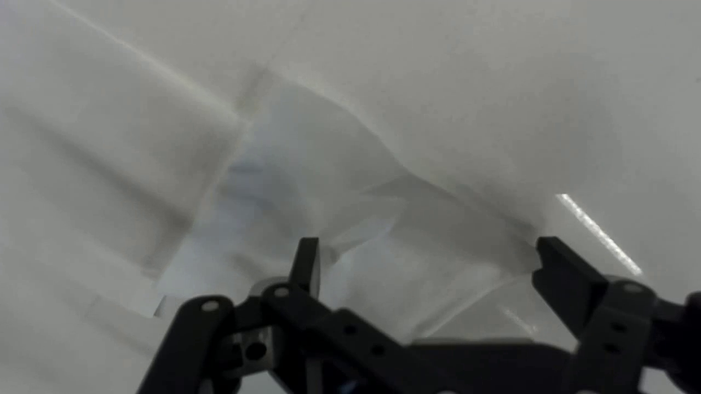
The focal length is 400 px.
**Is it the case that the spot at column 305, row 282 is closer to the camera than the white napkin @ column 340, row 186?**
Yes

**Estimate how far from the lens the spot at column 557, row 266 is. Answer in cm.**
14.1cm

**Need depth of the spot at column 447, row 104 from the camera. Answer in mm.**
141mm

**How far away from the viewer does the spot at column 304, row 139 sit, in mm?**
153mm

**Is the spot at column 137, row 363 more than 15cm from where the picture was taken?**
Yes

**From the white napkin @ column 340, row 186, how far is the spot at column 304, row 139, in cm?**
2.4cm

